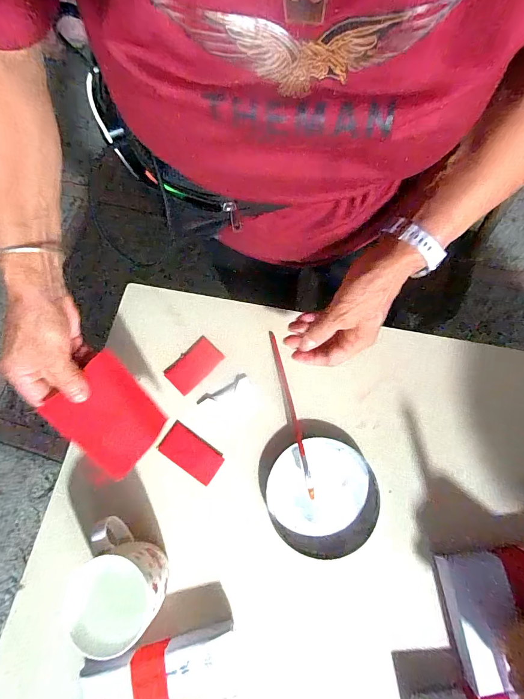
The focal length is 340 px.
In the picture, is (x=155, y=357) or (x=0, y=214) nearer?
(x=0, y=214)

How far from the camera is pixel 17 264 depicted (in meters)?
0.304

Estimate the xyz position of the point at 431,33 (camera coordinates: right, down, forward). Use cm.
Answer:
(9.1, -17.0, 18.0)

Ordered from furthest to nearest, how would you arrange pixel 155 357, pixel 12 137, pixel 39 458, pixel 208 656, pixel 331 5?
pixel 39 458 → pixel 155 357 → pixel 208 656 → pixel 12 137 → pixel 331 5

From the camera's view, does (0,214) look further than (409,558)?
No

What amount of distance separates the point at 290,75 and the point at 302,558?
1.419ft

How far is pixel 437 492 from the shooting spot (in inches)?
15.29

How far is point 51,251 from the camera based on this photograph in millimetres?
326

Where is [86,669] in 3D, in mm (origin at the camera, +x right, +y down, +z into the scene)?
(-177, 322, 340)

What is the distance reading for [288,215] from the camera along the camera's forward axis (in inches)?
13.04

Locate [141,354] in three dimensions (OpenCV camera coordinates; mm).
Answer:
(-166, 7, 465)

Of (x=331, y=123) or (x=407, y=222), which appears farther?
(x=407, y=222)

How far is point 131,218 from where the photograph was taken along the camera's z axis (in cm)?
47.7

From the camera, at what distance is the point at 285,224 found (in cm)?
33.9

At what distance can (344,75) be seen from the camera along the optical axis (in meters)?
0.201

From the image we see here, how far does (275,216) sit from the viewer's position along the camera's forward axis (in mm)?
338

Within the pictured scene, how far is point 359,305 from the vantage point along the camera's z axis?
31.9 centimetres

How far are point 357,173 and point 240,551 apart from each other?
403 millimetres

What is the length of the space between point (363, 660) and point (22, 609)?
376mm

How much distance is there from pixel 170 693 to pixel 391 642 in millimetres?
227

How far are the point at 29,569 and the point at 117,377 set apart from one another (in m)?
0.252

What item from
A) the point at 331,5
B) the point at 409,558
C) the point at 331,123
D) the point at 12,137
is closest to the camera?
the point at 331,5

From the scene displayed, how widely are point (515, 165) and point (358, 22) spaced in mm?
177
